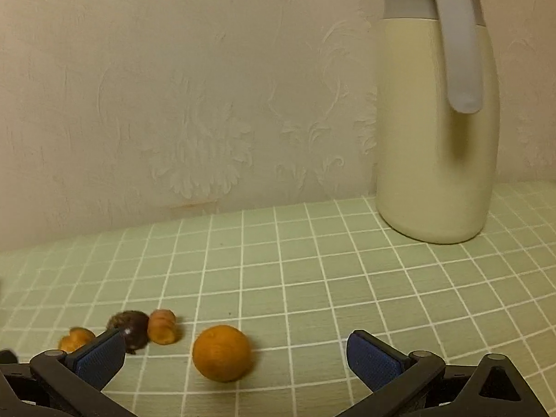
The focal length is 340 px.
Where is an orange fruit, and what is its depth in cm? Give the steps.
Pixel: (222, 352)
Endpoints: (192, 353), (251, 353)
Size in the image = 251 - 192 = 59 px
Physical size ≈ 3.9 cm
Depth = focal length × physical size / size in the image = 340 × 3.9 / 59 = 22.5 cm
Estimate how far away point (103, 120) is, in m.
0.376
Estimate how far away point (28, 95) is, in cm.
34.9
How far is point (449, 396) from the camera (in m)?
0.075
